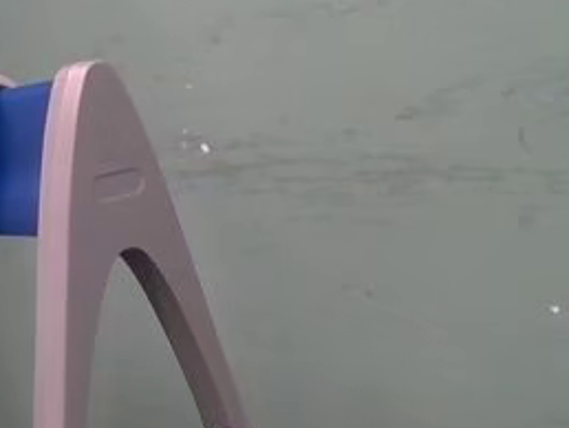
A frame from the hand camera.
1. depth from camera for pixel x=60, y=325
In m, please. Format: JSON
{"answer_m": 0.347}
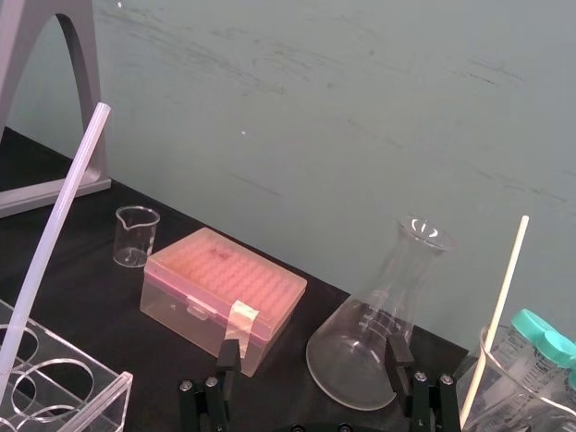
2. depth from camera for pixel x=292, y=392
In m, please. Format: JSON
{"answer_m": 0.284}
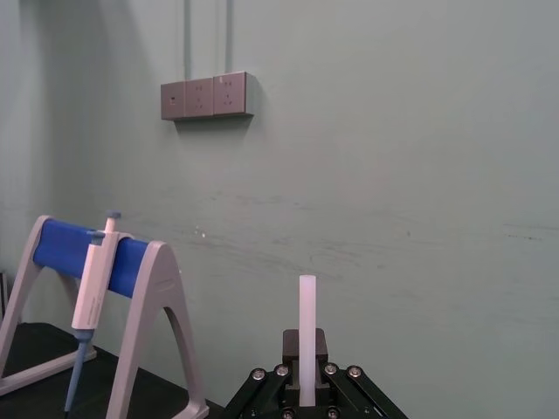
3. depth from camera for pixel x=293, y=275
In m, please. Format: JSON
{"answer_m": 0.748}
